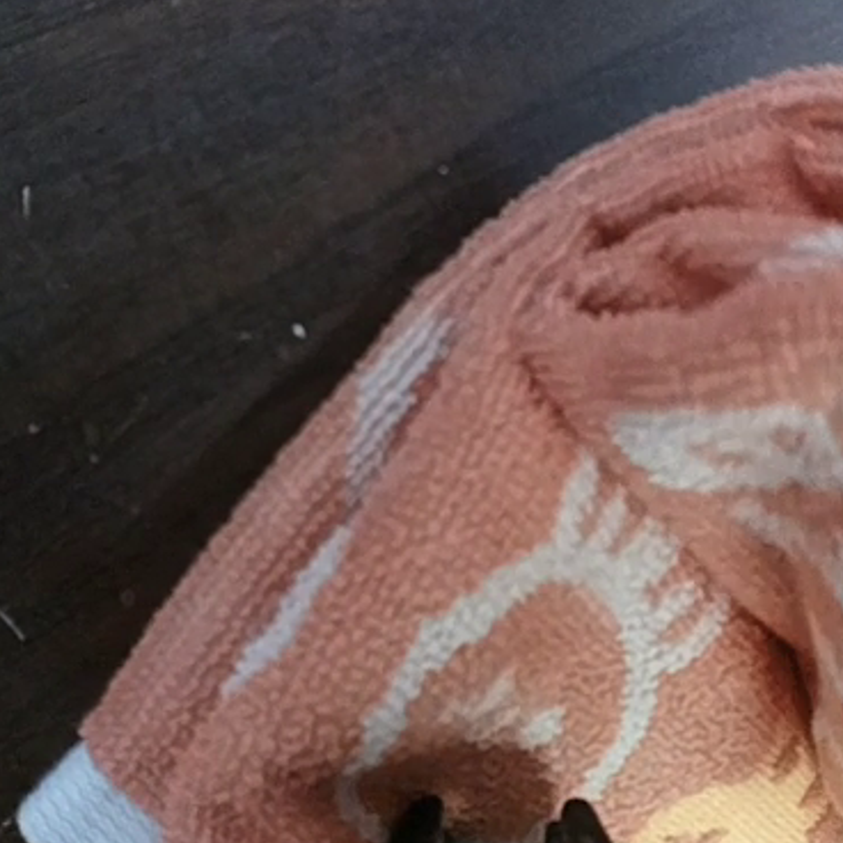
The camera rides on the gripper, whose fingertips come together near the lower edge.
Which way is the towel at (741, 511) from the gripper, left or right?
right

